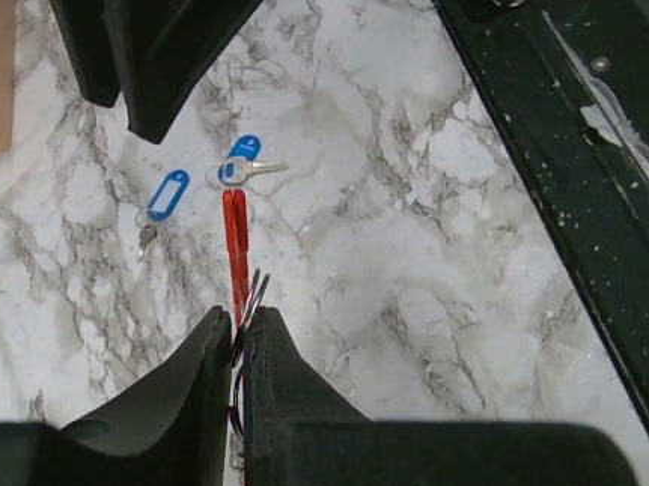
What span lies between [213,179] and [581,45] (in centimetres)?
29.6

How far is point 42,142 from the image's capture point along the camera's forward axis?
0.54 metres

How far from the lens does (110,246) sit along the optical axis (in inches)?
18.32

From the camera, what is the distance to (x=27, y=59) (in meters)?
0.60

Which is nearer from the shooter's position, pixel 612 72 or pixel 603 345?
pixel 603 345

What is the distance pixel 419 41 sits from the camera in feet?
1.61

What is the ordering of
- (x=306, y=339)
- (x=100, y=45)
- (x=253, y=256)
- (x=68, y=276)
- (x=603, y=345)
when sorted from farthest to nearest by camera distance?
1. (x=68, y=276)
2. (x=253, y=256)
3. (x=306, y=339)
4. (x=603, y=345)
5. (x=100, y=45)

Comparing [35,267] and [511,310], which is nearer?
[511,310]

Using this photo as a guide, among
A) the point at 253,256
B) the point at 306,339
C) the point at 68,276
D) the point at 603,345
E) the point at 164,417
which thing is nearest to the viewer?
the point at 164,417

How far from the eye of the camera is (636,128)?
0.41 metres

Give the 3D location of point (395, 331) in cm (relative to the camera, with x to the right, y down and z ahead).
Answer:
(4.5, 5.7, 38.5)

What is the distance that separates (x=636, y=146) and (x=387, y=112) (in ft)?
0.56

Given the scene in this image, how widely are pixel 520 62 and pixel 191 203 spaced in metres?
0.28

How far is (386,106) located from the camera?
1.541 feet

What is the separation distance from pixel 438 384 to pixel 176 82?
239 millimetres

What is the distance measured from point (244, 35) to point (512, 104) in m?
0.25

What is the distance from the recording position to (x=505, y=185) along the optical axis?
41.5cm

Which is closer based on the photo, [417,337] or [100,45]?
[100,45]

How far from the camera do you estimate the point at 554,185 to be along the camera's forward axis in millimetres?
410

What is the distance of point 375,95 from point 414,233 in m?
0.13

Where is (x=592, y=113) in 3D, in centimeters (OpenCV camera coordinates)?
(18.5, -9.0, 42.8)

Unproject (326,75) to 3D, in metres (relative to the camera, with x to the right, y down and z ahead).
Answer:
(0.000, -0.140, 0.498)

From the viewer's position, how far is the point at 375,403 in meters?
0.37
